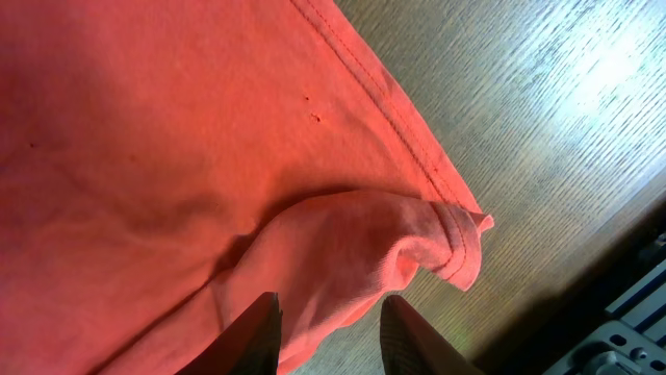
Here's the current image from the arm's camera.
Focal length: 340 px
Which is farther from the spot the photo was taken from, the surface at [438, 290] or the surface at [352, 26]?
the surface at [438, 290]
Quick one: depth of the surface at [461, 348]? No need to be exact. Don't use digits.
nine inches
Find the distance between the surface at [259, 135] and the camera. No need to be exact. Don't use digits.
seven inches
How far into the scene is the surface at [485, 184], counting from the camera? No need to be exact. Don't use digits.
eight inches
